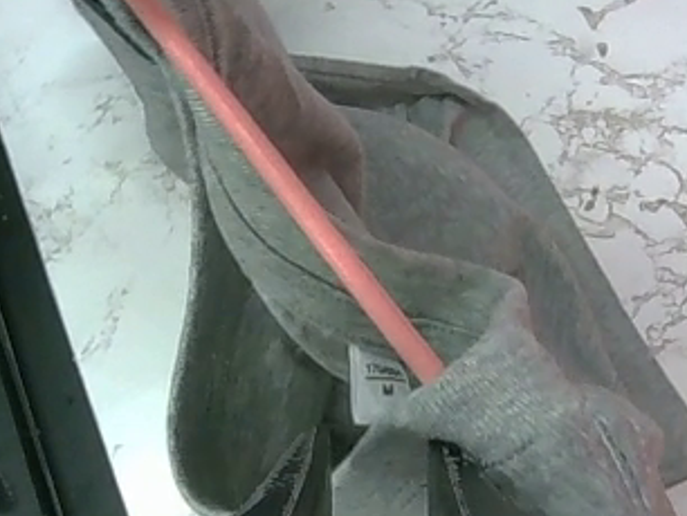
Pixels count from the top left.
(1) How far from the camera would you say the spot at pixel column 151, row 487 is?
Solution: around 39.4 cm
(2) If I drew a straight line from the spot at pixel column 182, row 290 to the spot at pixel column 513, row 250, how long would it be?
Solution: around 15.9 cm
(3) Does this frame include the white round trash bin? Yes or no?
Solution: no
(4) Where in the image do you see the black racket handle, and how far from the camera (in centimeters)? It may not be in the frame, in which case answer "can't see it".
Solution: can't see it
(5) Where in the image can you see a white label? It may not be in the frame, in which case answer "can't see it".
Solution: column 378, row 384
